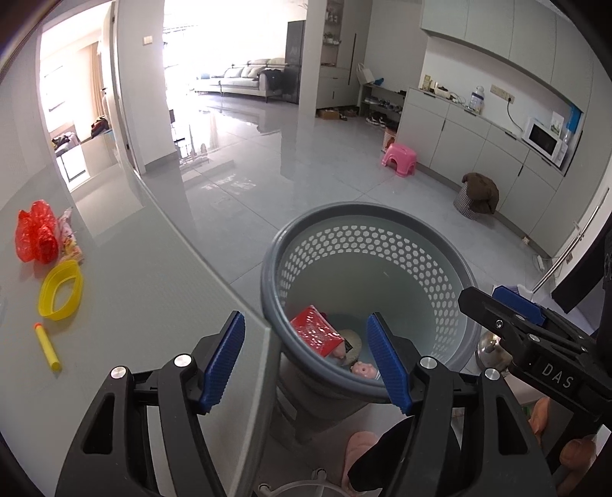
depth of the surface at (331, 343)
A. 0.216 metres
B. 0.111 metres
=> A
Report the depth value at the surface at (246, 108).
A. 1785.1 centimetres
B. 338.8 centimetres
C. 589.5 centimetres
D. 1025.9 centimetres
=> B
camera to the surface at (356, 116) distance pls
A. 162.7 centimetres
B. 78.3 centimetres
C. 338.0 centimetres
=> C
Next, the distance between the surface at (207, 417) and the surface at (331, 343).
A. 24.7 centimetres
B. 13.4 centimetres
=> B
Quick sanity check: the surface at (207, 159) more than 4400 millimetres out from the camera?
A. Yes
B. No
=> B
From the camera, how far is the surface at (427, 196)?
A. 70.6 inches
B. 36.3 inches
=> A
